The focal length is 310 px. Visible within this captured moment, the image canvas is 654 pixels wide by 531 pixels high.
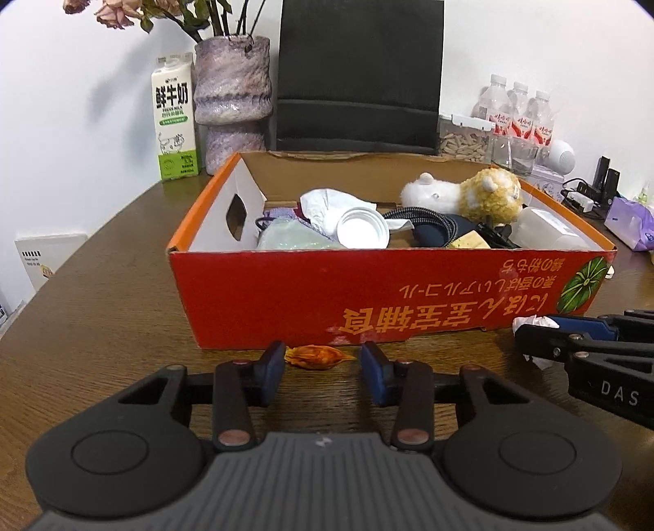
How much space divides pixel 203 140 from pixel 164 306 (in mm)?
401

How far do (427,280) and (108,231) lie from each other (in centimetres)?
37.9

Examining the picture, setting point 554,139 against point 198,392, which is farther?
point 554,139

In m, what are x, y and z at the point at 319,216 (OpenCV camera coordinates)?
(-0.004, -0.047, 0.249)

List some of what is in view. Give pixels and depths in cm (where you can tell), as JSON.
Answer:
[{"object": "braided cable", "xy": [425, 219]}, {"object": "orange dried peel scrap", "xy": [317, 356], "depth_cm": 16.6}, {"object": "white lid", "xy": [362, 233], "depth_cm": 23.8}, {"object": "wooden table", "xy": [102, 327], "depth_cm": 18.8}, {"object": "plush toy", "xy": [491, 196], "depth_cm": 24.9}, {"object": "red cardboard box", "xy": [368, 302], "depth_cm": 16.3}]

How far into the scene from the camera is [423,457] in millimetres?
51

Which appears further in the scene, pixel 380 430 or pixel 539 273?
pixel 539 273

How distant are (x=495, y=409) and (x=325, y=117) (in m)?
0.467

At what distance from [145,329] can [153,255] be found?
11.2cm

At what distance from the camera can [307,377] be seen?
0.549 feet

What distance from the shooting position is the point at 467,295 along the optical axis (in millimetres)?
168

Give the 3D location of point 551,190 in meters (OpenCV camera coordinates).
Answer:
(0.442, -0.163, 0.459)

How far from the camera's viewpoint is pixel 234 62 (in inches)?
14.54

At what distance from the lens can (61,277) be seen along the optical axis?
0.237 m

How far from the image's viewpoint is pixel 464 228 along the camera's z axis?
268 millimetres

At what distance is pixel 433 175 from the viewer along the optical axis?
0.358 meters

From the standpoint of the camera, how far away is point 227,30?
341 millimetres

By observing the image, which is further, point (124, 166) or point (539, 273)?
point (124, 166)
